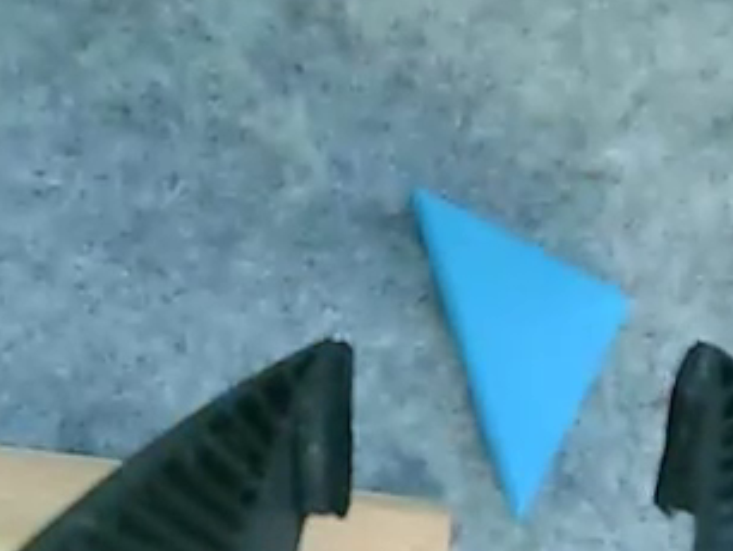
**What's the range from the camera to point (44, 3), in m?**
Around 0.160 metres

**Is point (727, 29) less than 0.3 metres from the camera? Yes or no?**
Yes

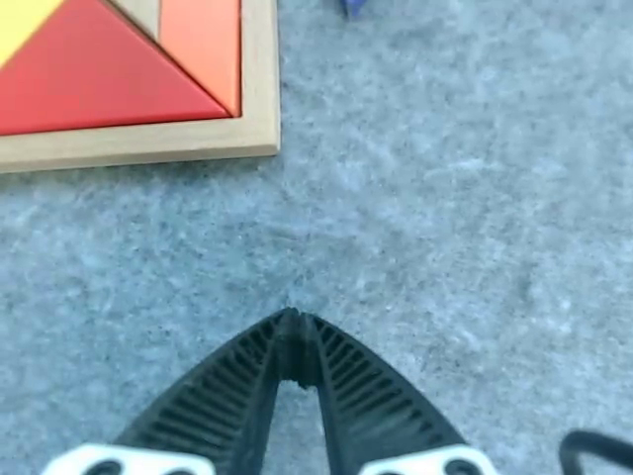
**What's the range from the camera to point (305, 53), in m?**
Around 0.145 metres

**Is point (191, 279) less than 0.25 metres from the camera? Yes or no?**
Yes

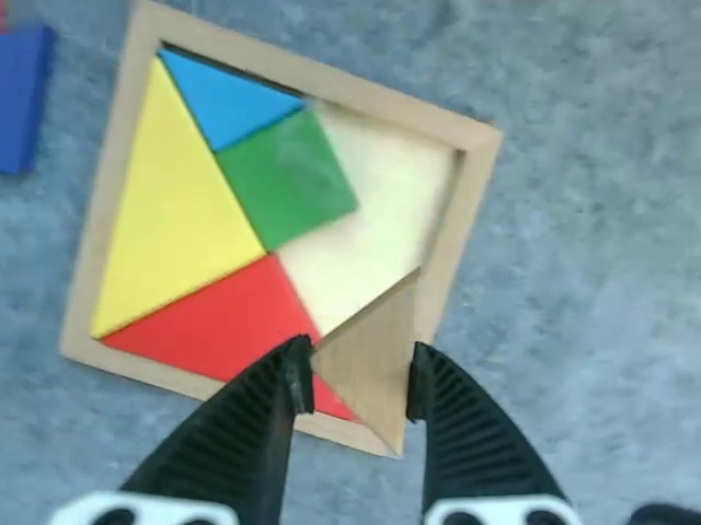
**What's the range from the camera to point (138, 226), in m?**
Around 0.161 metres

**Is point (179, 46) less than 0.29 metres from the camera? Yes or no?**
Yes

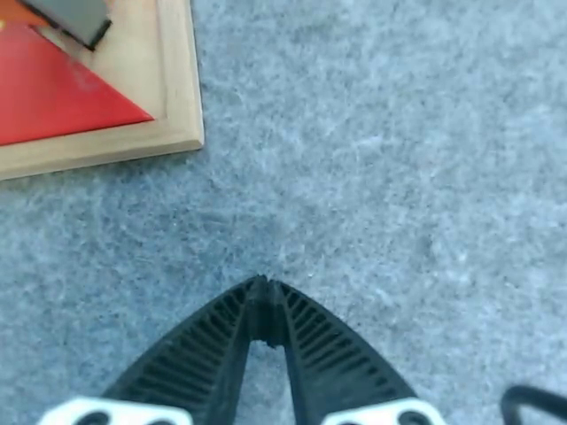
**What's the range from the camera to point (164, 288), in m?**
Around 0.136 metres

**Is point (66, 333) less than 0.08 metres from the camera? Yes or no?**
No

